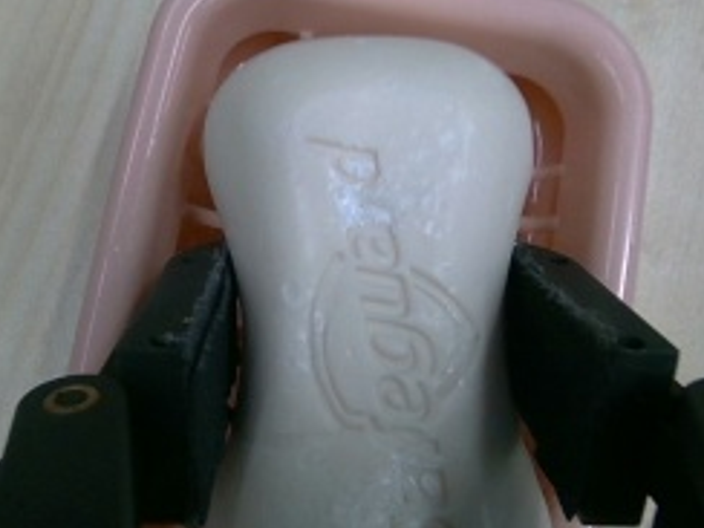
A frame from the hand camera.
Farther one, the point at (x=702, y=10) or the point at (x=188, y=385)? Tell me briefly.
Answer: The point at (x=702, y=10).
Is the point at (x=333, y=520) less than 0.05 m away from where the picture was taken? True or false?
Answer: false
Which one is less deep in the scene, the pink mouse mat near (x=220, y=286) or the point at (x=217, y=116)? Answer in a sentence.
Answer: No pink mouse mat in view, so I can't say.
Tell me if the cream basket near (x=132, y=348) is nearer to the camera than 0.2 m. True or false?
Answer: I can't see the cream basket here.
